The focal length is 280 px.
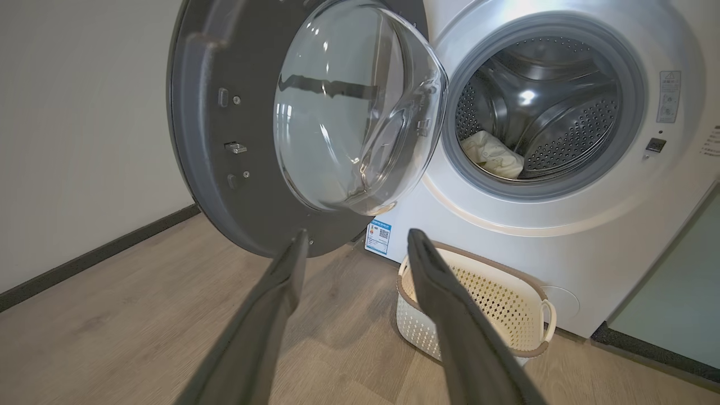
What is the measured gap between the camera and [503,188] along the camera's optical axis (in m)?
0.593

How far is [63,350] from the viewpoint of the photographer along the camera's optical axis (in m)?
0.568

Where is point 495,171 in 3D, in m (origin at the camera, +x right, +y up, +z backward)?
(0.360, 0.065, -0.718)

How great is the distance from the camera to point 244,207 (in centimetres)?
29.5

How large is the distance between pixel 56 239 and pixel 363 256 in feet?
2.809

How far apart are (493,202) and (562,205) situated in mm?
130

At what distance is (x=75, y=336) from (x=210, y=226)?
18.13 inches

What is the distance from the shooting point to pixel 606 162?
47.2 cm

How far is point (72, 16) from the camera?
1.914 feet

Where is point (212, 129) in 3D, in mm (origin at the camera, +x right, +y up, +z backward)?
(-126, 57, -235)

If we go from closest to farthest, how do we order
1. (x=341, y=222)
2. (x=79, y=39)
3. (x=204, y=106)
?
(x=204, y=106)
(x=341, y=222)
(x=79, y=39)

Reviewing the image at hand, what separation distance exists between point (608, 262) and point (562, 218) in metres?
0.121

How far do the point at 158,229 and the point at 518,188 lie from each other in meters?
1.090

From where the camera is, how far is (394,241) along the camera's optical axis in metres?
0.796

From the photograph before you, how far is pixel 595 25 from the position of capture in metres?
0.402

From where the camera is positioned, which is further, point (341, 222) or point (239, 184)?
point (341, 222)

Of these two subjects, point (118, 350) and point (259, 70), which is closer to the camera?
point (259, 70)

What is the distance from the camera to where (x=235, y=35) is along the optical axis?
22.8cm

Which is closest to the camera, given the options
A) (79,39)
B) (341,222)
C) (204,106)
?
(204,106)

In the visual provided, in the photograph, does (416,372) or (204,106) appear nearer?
(204,106)

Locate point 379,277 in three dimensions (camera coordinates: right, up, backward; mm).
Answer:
(62, -239, -803)

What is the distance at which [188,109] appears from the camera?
0.225m

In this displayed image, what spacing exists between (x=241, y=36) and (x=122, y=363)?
28.23 inches
